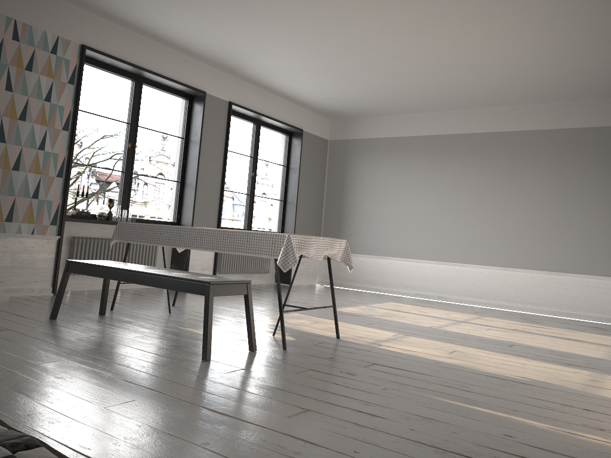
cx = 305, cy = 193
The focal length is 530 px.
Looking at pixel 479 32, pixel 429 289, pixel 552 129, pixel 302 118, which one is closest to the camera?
pixel 479 32

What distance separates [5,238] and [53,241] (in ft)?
1.59

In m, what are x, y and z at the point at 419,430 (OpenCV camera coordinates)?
(0.48, 0.99, 2.19)

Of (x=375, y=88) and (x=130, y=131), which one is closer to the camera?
(x=130, y=131)

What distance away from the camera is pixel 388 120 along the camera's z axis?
9053 mm

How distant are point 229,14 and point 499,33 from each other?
2765 millimetres

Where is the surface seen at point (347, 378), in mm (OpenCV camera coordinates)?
(235, 1038, 2945)

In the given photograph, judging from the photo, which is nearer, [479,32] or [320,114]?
[479,32]

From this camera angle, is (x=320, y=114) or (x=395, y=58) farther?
(x=320, y=114)

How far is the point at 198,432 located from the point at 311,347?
1.83 metres

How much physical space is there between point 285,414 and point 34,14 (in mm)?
4727

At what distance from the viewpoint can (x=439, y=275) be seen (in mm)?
8220

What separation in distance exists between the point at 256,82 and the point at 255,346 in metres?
5.04

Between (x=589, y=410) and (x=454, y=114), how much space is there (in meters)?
6.25

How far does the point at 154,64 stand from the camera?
20.9 ft

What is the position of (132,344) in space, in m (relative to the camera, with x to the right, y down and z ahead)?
(-1.10, 0.97, 3.36)

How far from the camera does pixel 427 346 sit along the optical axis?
4.13 m

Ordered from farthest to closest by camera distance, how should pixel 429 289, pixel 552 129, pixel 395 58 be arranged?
pixel 429 289
pixel 552 129
pixel 395 58

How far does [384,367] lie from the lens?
3316 mm

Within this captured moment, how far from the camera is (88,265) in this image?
153 inches

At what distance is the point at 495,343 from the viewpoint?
4532 mm

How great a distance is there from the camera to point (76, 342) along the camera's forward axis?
10.8ft

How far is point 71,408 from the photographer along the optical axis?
6.97 feet
